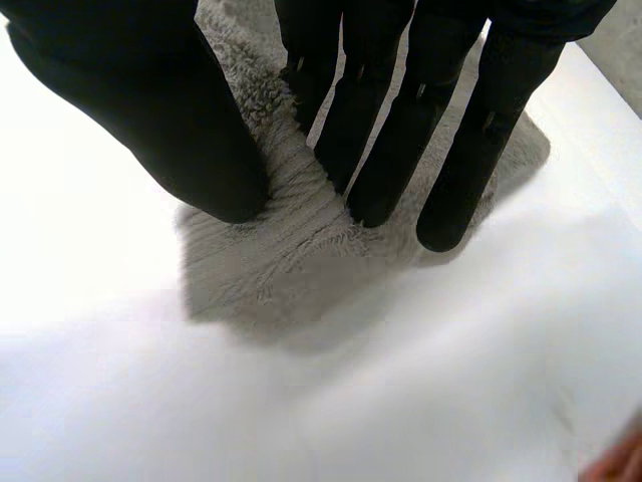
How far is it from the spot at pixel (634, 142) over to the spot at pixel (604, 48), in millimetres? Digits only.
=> 157
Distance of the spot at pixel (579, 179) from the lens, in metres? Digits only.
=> 0.370
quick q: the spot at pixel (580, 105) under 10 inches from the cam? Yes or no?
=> no
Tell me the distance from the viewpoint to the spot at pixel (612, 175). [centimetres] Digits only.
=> 38.7
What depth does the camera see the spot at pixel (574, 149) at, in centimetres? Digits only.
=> 38.5
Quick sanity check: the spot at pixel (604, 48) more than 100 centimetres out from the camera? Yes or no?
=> no
